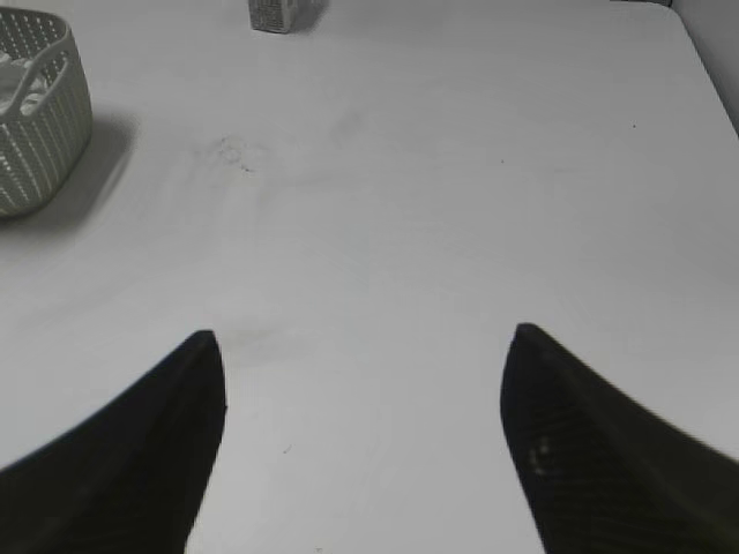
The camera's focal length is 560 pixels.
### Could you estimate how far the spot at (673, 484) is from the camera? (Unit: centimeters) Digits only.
6.6

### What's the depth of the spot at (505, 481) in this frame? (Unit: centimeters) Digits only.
30.8

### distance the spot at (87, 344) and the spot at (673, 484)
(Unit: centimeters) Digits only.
37.2

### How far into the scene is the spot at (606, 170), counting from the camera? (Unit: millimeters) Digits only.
468

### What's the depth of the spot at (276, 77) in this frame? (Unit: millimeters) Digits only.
567

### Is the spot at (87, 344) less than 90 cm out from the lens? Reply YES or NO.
YES

